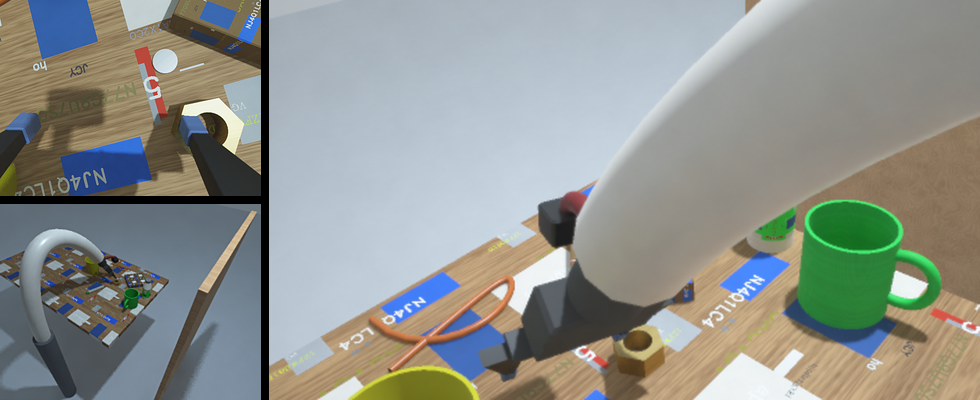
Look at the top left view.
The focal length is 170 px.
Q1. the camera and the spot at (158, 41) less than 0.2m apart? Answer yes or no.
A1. Yes

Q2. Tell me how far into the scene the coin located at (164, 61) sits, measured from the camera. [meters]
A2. 0.130m

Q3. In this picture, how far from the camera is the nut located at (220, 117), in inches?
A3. 4.3in

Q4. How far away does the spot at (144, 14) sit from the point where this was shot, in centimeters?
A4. 13.6cm

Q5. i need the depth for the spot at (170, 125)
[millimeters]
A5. 130mm

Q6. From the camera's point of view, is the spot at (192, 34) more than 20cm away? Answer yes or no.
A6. No

